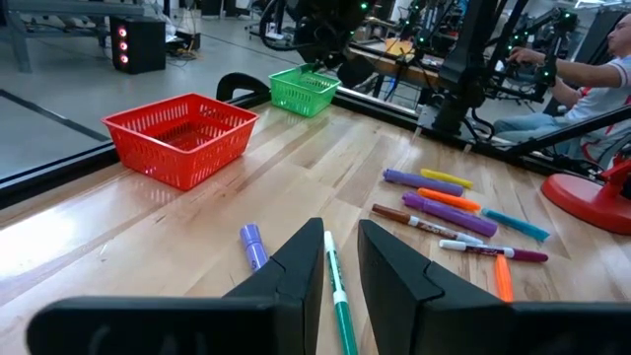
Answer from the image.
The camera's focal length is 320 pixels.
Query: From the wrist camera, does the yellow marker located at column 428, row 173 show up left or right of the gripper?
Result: Should be right.
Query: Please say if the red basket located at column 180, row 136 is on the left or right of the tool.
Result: Pretty sure it's left.
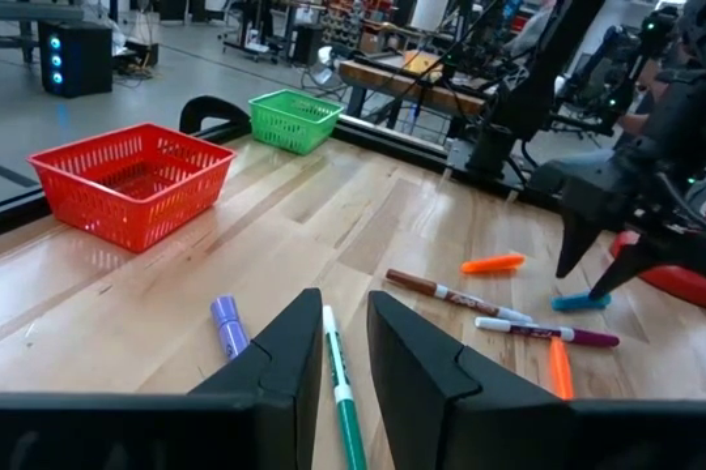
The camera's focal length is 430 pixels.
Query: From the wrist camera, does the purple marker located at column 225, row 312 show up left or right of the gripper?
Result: Should be left.
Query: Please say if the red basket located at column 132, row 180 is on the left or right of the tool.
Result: Pretty sure it's left.
